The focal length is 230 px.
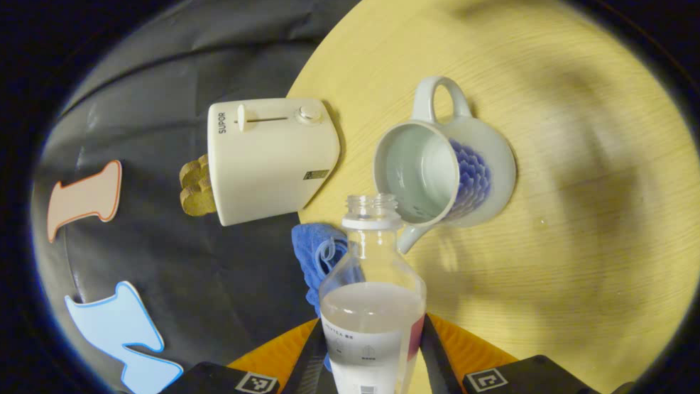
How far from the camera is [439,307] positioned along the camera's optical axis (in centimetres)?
21.5

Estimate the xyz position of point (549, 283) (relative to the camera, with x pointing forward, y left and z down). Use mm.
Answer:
(117, -163, 74)

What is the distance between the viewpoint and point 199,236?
1.129 feet

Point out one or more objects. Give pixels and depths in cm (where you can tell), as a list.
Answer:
- pale wood worktop (590, 198)
- white toaster (267, 155): 24.6 cm
- blue towel (316, 258)
- open teapot (437, 166)
- water bottle (373, 319)

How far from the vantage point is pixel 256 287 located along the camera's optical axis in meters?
0.365

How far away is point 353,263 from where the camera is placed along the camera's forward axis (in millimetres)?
108

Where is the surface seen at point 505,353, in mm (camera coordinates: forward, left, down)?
(61, -72, 80)

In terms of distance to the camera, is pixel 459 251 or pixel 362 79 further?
pixel 362 79

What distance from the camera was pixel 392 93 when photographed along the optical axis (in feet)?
0.803

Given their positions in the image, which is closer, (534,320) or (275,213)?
(534,320)

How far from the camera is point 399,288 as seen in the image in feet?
0.326

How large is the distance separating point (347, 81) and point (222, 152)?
8.57 inches

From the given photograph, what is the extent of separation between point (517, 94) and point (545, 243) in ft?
0.473

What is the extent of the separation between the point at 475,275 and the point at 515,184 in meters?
0.106

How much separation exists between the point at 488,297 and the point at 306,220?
0.362m

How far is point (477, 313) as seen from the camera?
176mm

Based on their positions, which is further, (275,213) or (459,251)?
(275,213)

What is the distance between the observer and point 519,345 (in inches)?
5.05
